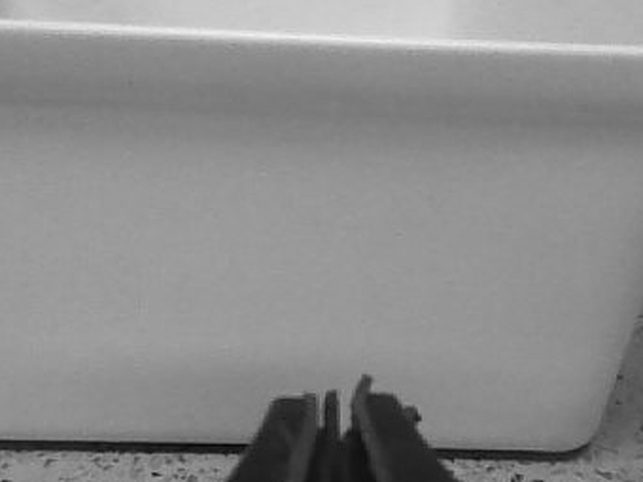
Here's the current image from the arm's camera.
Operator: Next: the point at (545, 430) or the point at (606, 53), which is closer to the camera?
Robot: The nearer one is the point at (606, 53).
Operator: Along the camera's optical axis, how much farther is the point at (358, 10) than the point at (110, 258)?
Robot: by 0.281 m
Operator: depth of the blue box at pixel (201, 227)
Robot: It's 0.184 m away.
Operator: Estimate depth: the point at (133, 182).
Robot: It's roughly 0.179 m from the lens.
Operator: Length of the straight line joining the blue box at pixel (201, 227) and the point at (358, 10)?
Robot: 0.310 m
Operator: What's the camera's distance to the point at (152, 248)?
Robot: Somewhere near 0.187 m.
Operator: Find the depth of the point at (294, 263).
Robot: Somewhere near 0.189 m.
